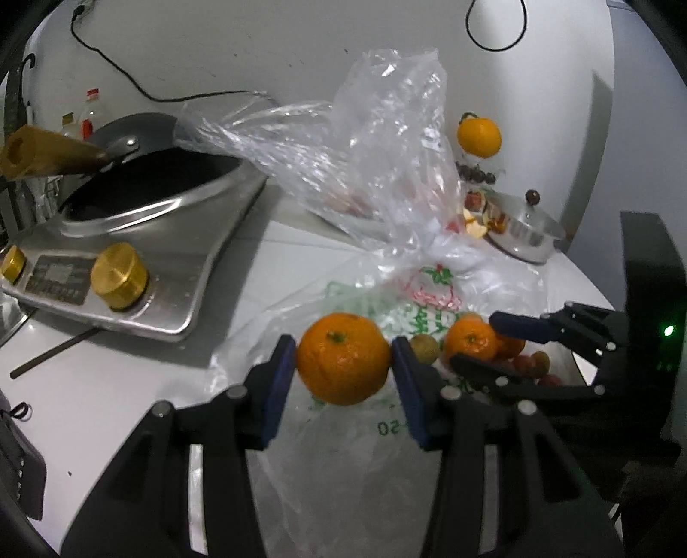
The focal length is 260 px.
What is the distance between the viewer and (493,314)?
178 mm

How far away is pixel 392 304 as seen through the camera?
23.1 cm

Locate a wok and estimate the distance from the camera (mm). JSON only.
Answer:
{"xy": [154, 182], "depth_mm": 207}

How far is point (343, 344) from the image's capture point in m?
0.105

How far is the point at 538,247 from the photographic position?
0.324 m

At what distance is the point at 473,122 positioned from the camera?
403mm

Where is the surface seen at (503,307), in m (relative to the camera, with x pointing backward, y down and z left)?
(-0.223, 0.030, -0.160)

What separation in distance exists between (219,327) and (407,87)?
0.303m

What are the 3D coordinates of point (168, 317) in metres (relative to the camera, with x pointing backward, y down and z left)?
(-0.125, 0.023, 0.098)

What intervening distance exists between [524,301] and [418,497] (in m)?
0.198

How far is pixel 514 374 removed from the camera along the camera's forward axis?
11.9cm

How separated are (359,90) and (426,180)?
0.139m

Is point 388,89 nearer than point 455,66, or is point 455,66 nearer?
point 388,89

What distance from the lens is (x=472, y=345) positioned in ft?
0.560

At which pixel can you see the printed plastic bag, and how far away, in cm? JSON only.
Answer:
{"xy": [387, 429], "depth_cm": 14.9}

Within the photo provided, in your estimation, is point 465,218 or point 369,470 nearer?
point 369,470

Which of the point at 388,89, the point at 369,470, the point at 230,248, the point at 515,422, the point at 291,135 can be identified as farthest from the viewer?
the point at 291,135

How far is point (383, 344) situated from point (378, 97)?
0.225m

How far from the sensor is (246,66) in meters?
0.373
